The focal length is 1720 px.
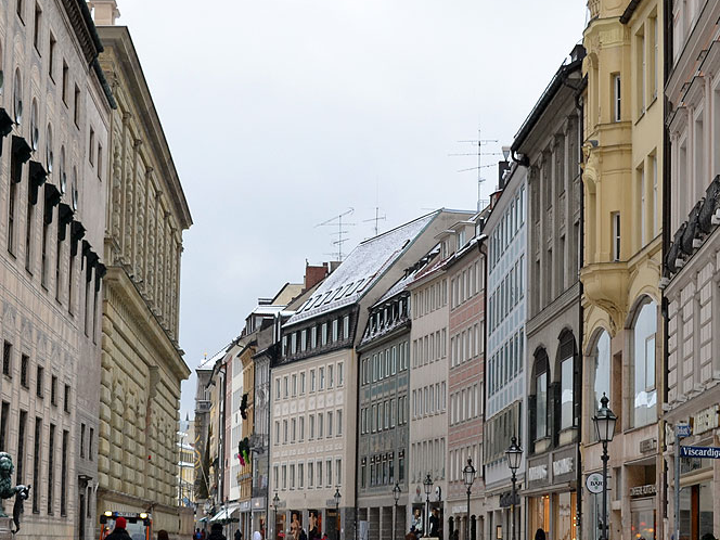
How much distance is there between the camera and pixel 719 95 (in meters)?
36.5

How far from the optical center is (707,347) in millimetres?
36376

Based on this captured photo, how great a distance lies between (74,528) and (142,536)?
7.95 metres

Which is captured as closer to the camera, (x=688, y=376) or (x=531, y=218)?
(x=688, y=376)

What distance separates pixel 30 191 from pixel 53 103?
5471 millimetres

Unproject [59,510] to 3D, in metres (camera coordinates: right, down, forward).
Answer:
(-9.48, 7.56, 53.95)

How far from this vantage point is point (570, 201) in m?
57.2

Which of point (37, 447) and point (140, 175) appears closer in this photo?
point (37, 447)

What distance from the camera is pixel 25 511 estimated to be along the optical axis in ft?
153

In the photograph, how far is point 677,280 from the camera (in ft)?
133

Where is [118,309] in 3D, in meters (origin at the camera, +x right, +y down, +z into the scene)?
(-9.74, 1.60, 69.59)

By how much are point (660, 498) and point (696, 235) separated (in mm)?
7911

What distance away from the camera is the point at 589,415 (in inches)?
2109

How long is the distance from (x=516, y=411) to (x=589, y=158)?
73.1ft

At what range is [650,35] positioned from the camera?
46868 millimetres

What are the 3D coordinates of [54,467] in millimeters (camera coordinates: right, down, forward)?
(-9461, 6129, 53144)

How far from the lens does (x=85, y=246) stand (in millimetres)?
59575

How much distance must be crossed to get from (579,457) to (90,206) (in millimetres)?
19595

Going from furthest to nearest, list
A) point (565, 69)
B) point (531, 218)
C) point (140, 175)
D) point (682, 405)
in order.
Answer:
point (140, 175), point (531, 218), point (565, 69), point (682, 405)

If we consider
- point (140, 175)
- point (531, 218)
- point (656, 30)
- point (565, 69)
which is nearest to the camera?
point (656, 30)

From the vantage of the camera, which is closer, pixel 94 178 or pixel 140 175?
pixel 94 178

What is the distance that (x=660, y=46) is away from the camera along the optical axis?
4506 centimetres

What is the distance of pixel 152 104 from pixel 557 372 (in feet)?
94.7
